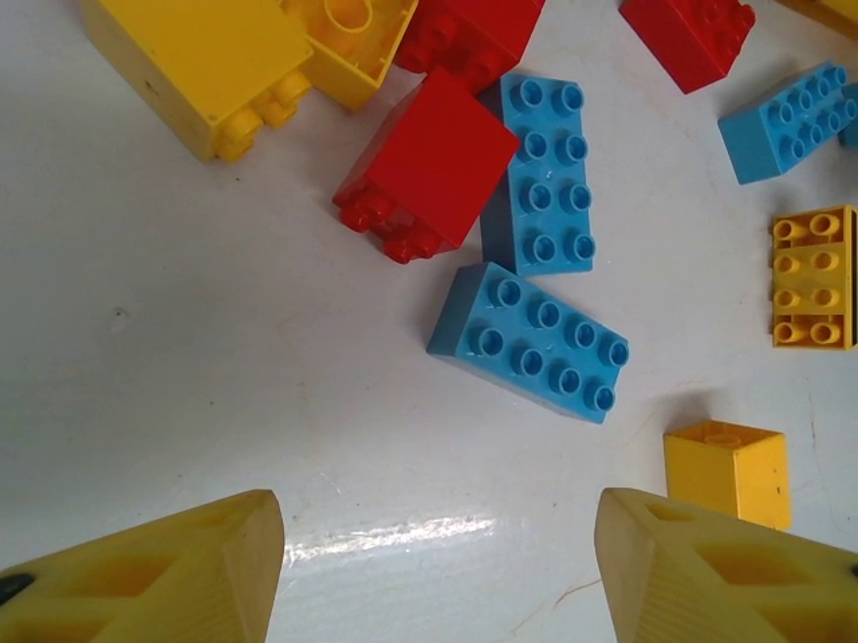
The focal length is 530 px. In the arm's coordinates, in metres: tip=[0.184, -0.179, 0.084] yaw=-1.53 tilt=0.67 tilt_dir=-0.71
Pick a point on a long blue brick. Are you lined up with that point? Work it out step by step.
Long blue brick: pixel (775, 133)
Going straight down, the gripper lands at: (324, 445)
Error right in the image ≈ 0.190 m
Error up in the image ≈ 0.116 m
Image right, in the arm's axes = (cos(yaw), sin(yaw)) = (cos(-1.53), sin(-1.53)) = (0.041, -0.999)
Image up, in the arm's axes = (-sin(yaw), cos(yaw)) = (0.999, 0.041)
Move = error right × image right + error up × image up = 0.190 × (0.041, -0.999) + 0.116 × (0.999, 0.041) = (0.124, -0.185) m
New position = tip + move = (0.184, -0.179) + (0.124, -0.185) = (0.308, -0.364) m
Length of the move = √(0.124² + (-0.185)²) = 0.223 m
Lined up (within 0.02 m)? 0.223 ≥ 0.02, so no
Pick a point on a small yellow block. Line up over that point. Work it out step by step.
Small yellow block: pixel (725, 468)
Going straight down, the gripper lands at: (324, 445)
Error right in the image ≈ 0.144 m
Error up in the image ≈ -0.019 m
Image right, in the arm's axes = (cos(yaw), sin(yaw)) = (cos(-1.53), sin(-1.53)) = (0.041, -0.999)
Image up, in the arm's axes = (-sin(yaw), cos(yaw)) = (0.999, 0.041)
Move = error right × image right + error up × image up = 0.144 × (0.041, -0.999) + (-0.019) × (0.999, 0.041) = (-0.013, -0.145) m
New position = tip + move = (0.184, -0.179) + (-0.013, -0.145) = (0.171, -0.324) m
Length of the move = √((-0.013)² + (-0.145)²) = 0.146 m
Lined up before moving (within 0.02 m)? 0.146 ≥ 0.02, so no
